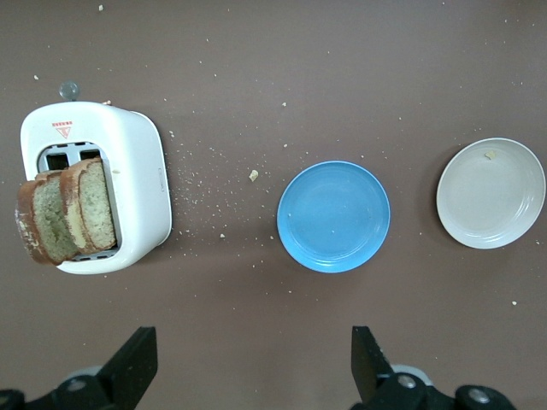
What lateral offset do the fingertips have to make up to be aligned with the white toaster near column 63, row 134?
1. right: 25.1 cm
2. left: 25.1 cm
2
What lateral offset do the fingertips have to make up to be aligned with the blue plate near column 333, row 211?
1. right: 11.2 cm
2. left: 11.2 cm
1
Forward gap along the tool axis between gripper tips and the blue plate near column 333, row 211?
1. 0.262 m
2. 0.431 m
2
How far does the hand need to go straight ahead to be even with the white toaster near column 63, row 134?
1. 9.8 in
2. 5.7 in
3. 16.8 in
1
